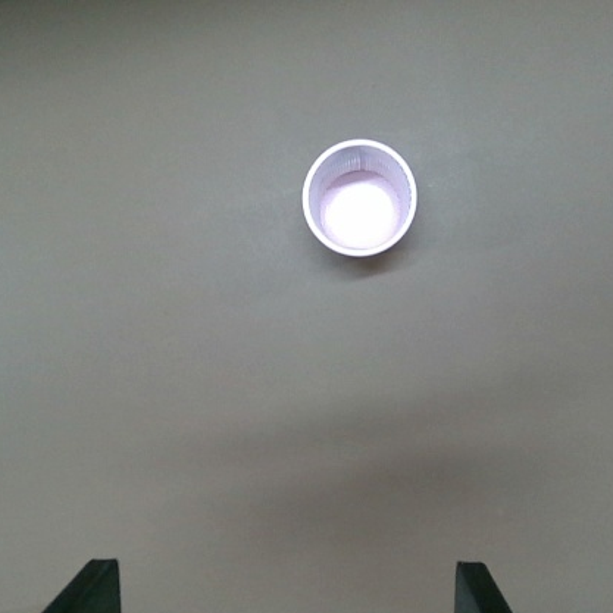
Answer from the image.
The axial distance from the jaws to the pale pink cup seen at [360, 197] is 15.2 in.
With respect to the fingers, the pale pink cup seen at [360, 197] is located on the right.
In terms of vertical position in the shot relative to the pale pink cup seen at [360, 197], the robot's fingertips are further down.
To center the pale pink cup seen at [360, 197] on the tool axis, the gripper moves 1.7 in right and 7.1 in up.
